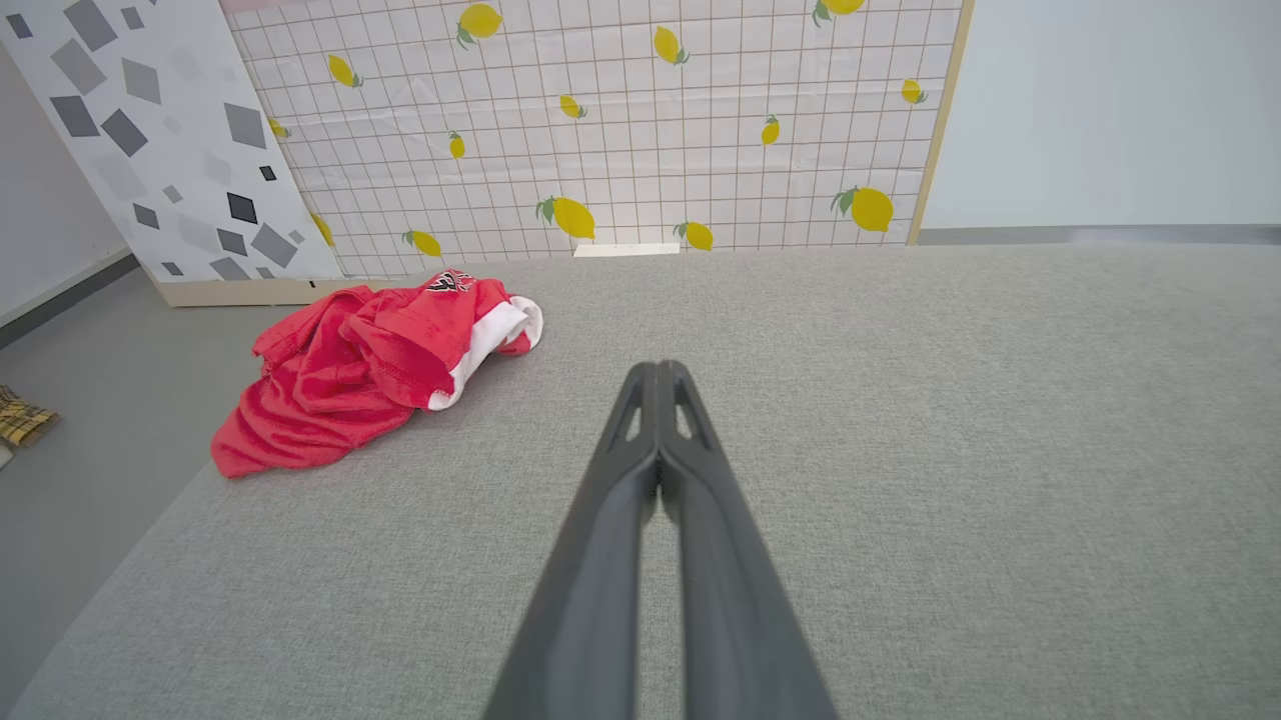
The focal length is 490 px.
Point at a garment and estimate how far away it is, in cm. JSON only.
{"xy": [375, 353], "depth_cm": 29.2}
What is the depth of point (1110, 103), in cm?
90.5
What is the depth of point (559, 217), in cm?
100.3
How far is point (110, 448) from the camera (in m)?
0.863
